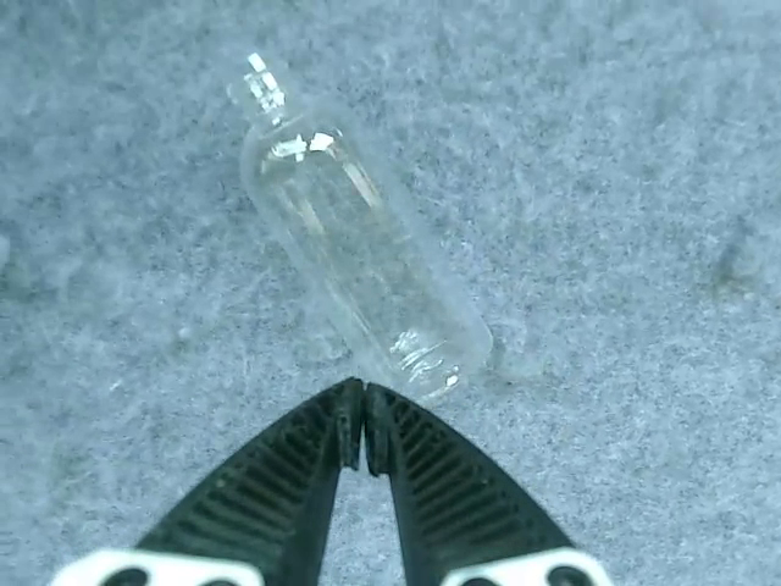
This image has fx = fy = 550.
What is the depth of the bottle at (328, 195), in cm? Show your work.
Actual size ≈ 13.3 cm
Opposite edges: (249, 63), (447, 392)
Size in pixels = √((447 - 249)² + (392 - 63)²) = 384 px
Depth = focal length · actual size / size in pixels = 550 · 13.3 / 384 = 19.0 cm
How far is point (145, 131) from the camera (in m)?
0.183
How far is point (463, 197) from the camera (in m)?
0.187
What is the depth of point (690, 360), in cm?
20.3
